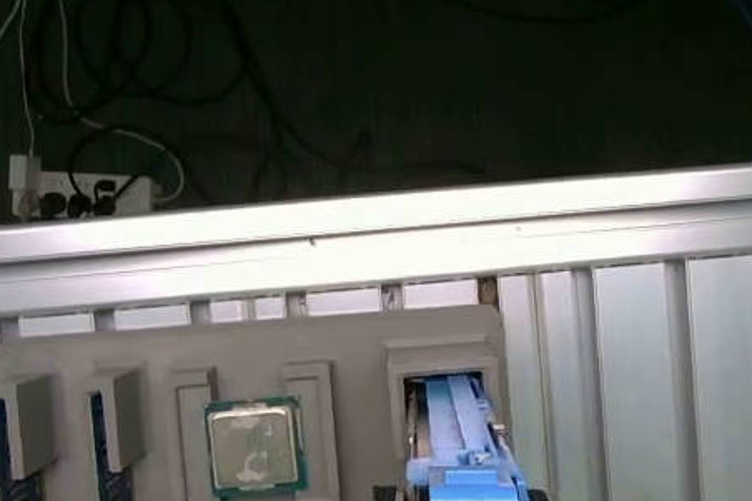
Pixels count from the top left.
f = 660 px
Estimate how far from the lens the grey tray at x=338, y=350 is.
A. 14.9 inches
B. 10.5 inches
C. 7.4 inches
B
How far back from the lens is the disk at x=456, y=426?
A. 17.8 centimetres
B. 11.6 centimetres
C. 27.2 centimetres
A
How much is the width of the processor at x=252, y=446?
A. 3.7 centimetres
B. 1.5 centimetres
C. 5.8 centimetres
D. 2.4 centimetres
A
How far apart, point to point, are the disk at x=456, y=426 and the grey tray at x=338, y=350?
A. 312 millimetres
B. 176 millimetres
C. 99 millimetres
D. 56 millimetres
C
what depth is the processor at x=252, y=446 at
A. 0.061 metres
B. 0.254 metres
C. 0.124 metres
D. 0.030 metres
B
